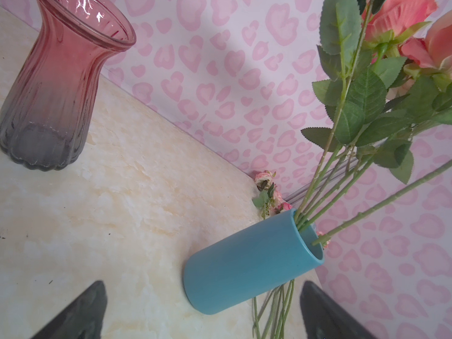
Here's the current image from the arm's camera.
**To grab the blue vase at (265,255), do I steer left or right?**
right

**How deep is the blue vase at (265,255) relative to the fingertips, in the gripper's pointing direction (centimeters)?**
approx. 13.4 centimeters

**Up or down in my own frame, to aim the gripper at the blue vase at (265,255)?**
down

